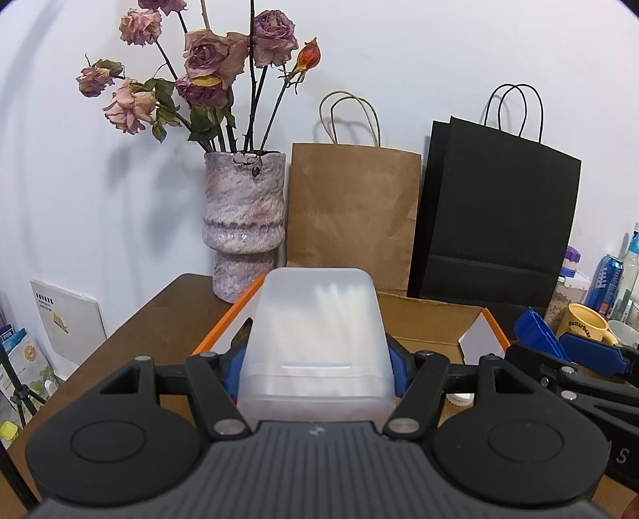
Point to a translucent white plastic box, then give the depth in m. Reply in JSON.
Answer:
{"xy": [318, 339], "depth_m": 0.121}

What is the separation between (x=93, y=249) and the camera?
625mm

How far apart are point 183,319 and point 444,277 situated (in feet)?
1.324

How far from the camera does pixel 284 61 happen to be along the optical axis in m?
0.296

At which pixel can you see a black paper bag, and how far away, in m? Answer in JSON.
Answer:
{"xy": [494, 216], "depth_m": 0.383}

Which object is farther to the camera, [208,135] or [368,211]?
[368,211]

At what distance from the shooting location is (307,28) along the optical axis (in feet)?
1.318

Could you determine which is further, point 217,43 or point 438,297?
point 438,297

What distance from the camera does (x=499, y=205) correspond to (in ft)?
1.233

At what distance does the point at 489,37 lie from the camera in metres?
0.356

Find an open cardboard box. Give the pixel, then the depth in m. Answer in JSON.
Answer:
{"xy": [431, 322], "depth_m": 0.412}

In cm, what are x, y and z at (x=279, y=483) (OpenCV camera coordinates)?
(-0.7, 3.9, 4.3)

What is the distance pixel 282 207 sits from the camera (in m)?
0.460

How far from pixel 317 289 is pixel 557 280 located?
489 mm

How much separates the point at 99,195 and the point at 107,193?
0.033 meters

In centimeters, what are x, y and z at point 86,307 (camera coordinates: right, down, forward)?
(-69.6, 12.3, 69.1)

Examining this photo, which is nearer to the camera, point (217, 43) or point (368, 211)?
point (217, 43)

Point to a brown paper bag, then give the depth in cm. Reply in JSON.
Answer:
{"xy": [351, 211], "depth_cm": 45.6}

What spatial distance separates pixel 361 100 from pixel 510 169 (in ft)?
0.830

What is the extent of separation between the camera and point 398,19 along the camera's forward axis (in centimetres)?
37.5

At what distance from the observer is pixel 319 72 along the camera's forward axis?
435 mm
